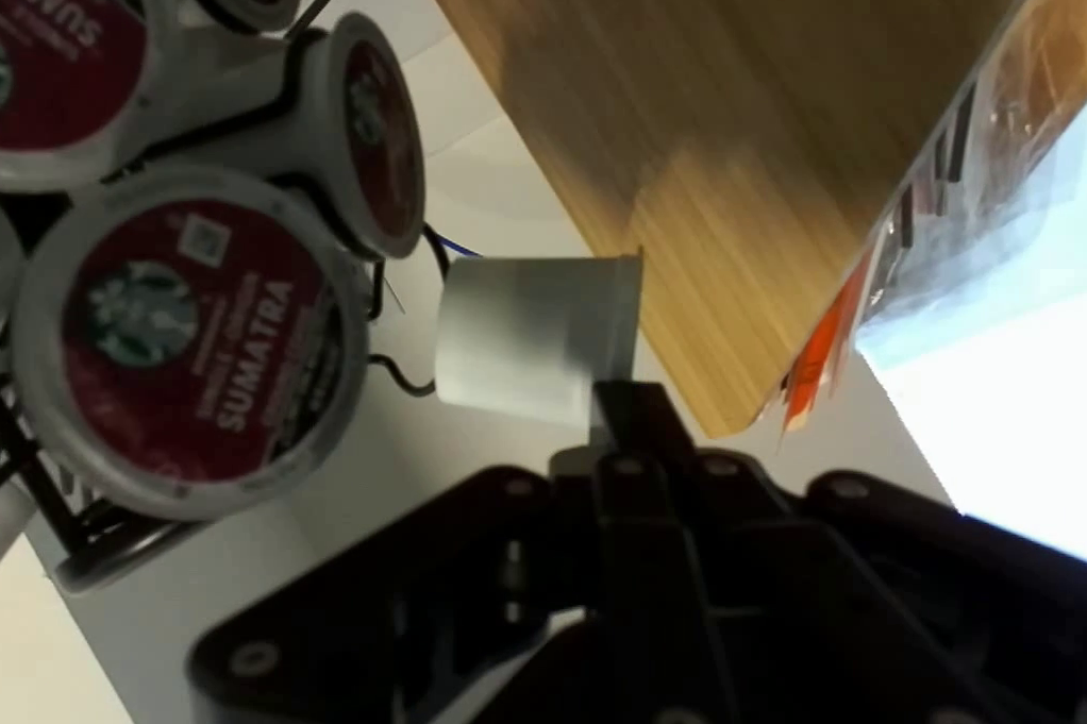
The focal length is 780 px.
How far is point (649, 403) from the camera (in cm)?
15.4
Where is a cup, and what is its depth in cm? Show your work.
Position in the image: (537, 327)
Opposite edges: (438, 326), (635, 344)
Apparent size = √((635 − 438)² + (344 − 326)²) = 198 px
Physical size ≈ 4.6 cm
Depth = focal length × physical size ÷ apparent size = 780 × 4.6 ÷ 198 = 18.1 cm
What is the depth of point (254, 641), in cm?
8.7
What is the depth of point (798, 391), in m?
0.28
